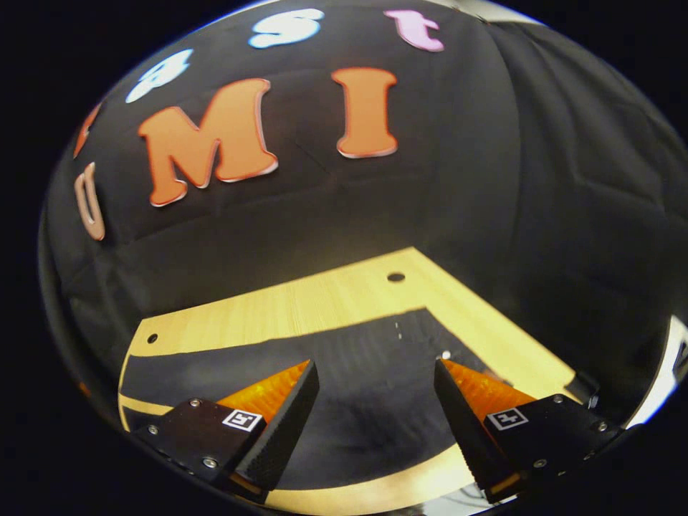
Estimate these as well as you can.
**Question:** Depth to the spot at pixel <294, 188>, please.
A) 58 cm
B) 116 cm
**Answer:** A)

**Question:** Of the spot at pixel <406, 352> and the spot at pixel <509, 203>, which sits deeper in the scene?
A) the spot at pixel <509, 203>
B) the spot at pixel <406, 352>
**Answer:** A)

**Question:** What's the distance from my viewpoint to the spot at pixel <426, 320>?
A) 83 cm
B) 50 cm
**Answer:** B)

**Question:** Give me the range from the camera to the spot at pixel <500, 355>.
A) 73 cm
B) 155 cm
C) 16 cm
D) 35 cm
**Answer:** D)

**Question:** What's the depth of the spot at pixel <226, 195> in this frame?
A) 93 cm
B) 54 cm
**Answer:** B)

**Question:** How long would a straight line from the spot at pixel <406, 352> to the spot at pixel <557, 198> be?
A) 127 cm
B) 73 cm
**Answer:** B)

